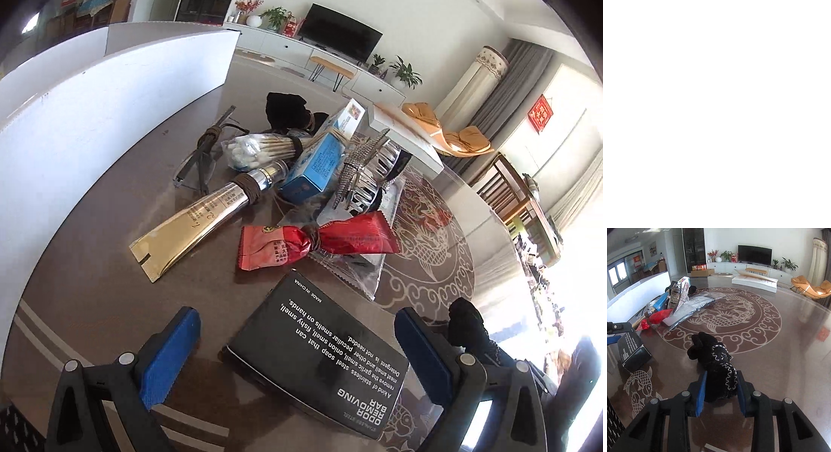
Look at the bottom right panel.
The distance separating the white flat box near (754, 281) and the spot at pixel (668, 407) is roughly five hundred nine millimetres.
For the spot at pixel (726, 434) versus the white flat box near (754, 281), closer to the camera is the spot at pixel (726, 434).
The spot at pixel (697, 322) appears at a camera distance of two hundred forty-three millimetres.
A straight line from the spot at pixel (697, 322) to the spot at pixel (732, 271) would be two thousand nine hundred one millimetres long.
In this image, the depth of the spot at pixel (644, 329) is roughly two hundred thirty-one millimetres.
